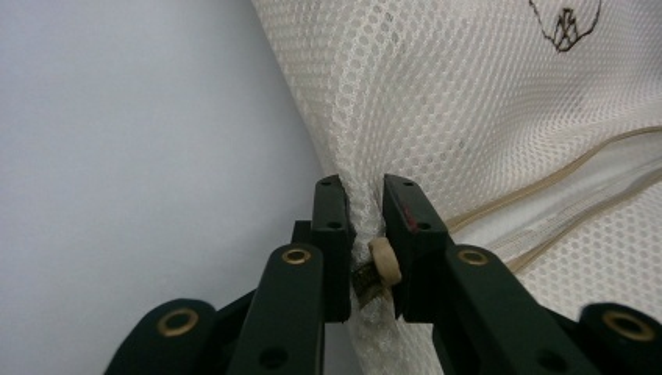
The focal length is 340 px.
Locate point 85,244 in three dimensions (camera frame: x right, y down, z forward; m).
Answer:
(-0.081, 0.019, 0.112)

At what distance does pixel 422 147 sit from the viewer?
0.388 ft

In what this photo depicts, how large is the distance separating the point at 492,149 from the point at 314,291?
109 millimetres

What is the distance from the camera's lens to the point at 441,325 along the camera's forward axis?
0.243 feet

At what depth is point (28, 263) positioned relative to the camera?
0.347 feet

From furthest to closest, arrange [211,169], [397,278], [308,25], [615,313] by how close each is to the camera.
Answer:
[211,169]
[308,25]
[397,278]
[615,313]

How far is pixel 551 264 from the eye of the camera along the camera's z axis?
0.12m

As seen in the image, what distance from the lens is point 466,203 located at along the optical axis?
126 millimetres

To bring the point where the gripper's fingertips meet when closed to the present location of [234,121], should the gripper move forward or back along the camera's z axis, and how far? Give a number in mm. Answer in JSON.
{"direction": "forward", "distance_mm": 40}

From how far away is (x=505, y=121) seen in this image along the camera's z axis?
14.4cm

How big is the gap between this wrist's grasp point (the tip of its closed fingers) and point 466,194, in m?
0.04

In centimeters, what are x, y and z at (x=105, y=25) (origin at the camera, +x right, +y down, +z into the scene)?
(-11.6, -8.3, 17.4)

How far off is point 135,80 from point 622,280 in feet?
0.70

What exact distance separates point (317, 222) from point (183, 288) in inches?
2.31

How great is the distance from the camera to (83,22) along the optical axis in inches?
6.76

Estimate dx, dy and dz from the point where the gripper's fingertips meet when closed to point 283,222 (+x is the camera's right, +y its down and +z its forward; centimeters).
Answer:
(-2.8, 0.7, 1.6)

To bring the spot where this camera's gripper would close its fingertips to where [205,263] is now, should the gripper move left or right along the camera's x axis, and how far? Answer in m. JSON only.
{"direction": "left", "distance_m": 0.053}

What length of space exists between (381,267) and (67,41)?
0.607ft

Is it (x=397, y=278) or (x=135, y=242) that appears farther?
(x=135, y=242)

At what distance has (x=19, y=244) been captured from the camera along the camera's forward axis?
108mm

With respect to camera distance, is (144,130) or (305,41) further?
(144,130)

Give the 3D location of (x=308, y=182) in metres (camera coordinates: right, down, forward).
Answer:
(-0.009, -0.002, 0.141)

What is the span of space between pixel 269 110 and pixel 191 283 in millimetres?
86

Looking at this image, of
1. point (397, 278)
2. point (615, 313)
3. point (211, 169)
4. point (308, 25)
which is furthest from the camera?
point (211, 169)

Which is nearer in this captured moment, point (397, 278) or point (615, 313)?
point (615, 313)

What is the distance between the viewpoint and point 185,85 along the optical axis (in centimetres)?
15.9

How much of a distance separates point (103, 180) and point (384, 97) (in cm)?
10.7
